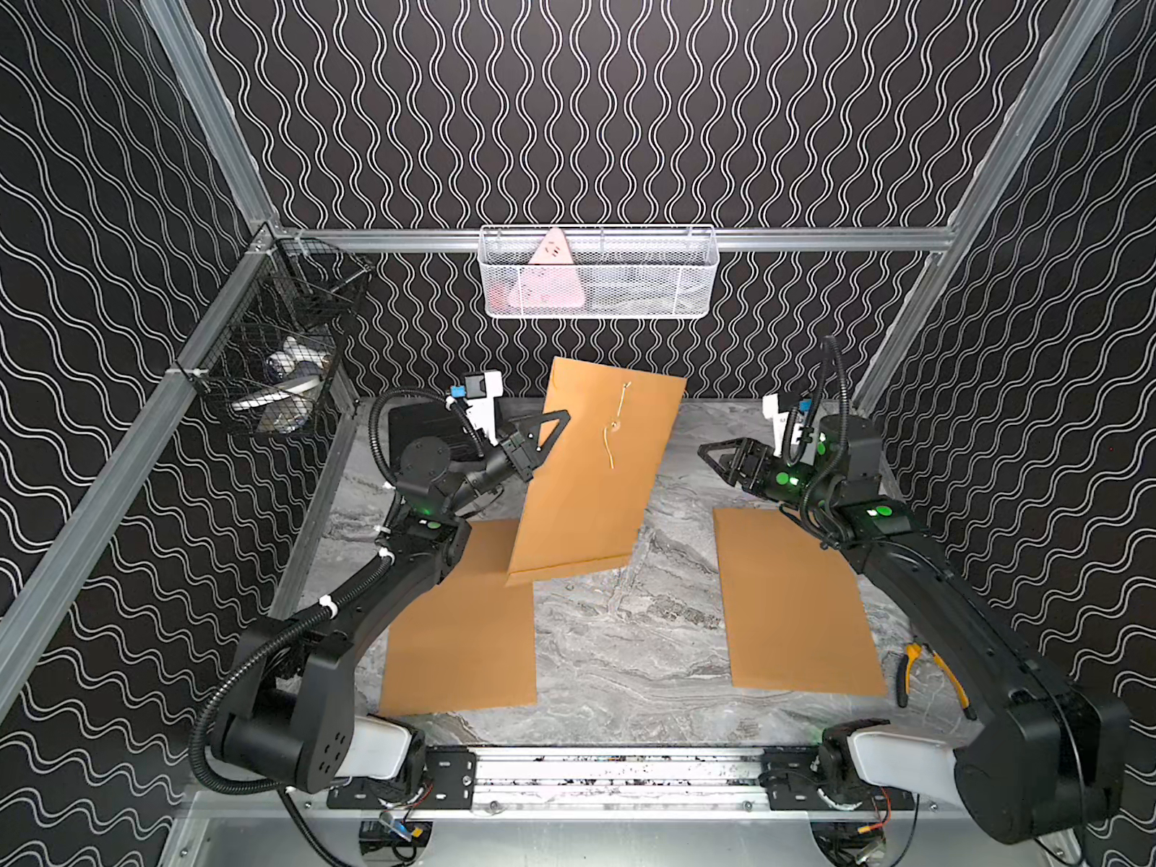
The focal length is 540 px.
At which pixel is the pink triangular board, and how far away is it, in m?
(550, 280), 0.879 m
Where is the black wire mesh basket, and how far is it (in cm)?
(266, 361), 85.6 cm
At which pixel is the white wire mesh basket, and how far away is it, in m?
(677, 274), 0.872 m
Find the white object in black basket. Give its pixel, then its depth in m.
(295, 371), 0.882 m
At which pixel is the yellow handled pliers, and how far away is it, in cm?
(902, 693), 82.0 cm
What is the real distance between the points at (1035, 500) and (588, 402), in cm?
66.0
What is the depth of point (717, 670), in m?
0.858
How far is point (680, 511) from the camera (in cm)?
104.6
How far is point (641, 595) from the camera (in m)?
0.933
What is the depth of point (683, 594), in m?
0.940
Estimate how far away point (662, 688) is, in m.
0.845
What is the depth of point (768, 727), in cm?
80.5
